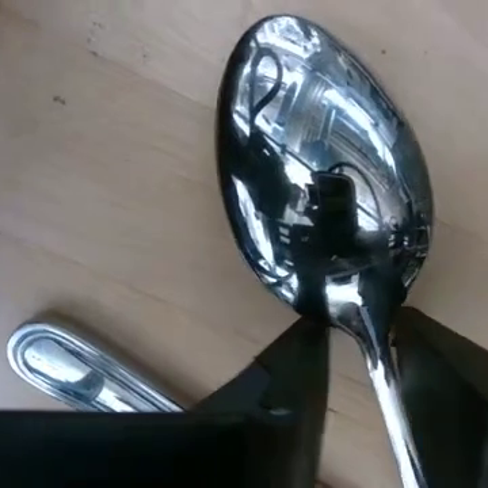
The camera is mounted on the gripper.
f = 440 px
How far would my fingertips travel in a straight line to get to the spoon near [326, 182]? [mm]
About 40 millimetres from the spoon near [326, 182].
